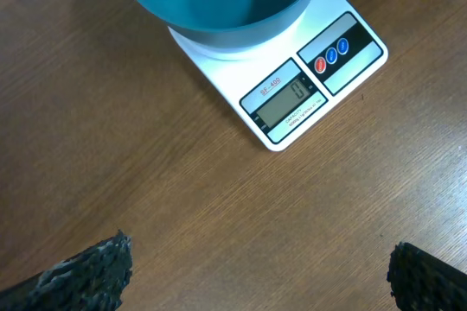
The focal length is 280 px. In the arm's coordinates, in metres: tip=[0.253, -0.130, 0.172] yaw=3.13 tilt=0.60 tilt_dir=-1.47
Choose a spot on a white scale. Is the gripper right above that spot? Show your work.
White scale: pixel (283, 80)
Going straight down, the gripper lands at: (278, 217)
Error right in the picture ≈ 0.004 m
Error up in the picture ≈ 0.130 m
Picture right, in the arm's axes = (cos(yaw), sin(yaw)) = (cos(3.13), sin(3.13)) = (-1.000, 0.012)
Picture up, in the arm's axes = (-sin(yaw), cos(yaw)) = (-0.012, -1.000)
Move = error right × picture right + error up × picture up = 0.004 × (-1.000, 0.012) + 0.130 × (-0.012, -1.000) = (-0.006, -0.130) m
Goal = tip + move = (0.253, -0.130) + (-0.006, -0.130) = (0.247, -0.260) m
Length of the move = √((-0.006)² + (-0.130)²) = 0.130 m
Lined up (within 0.02 m)? 0.130 ≥ 0.02, so no
